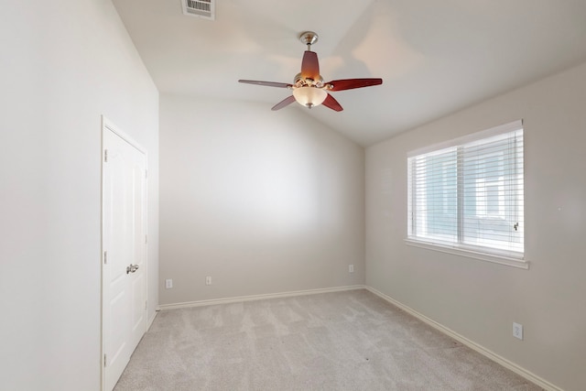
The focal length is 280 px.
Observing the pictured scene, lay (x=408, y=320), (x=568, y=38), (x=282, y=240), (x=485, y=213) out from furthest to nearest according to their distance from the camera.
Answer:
(x=282, y=240) → (x=408, y=320) → (x=485, y=213) → (x=568, y=38)

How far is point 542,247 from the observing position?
2176mm

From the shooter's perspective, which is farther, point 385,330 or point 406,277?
point 406,277

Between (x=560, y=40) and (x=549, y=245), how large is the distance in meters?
1.46

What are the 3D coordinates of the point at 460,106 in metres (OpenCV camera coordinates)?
(1.72, -0.91, 2.83)

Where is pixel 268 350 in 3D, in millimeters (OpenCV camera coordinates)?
(-239, 1527, 2715)

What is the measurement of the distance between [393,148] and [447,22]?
210cm

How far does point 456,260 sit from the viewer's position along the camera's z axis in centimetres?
295

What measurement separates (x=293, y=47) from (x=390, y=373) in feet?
10.1

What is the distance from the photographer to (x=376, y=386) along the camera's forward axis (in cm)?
219

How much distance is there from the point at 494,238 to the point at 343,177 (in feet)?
7.76

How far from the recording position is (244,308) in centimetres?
378

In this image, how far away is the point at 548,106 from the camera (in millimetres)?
2133

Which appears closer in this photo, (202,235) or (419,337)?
(419,337)

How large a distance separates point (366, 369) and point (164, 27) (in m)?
3.45

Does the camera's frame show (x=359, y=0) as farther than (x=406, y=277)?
No

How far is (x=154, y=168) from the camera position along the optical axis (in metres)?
3.52

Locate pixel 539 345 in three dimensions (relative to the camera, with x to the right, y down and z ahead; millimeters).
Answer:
(1950, 1186, 2174)

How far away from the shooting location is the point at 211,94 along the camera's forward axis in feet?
12.7

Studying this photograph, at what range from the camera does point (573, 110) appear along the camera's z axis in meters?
1.98

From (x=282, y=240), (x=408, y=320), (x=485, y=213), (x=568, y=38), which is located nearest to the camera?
(x=568, y=38)

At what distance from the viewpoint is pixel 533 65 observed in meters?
2.07

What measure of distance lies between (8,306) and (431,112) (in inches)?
142
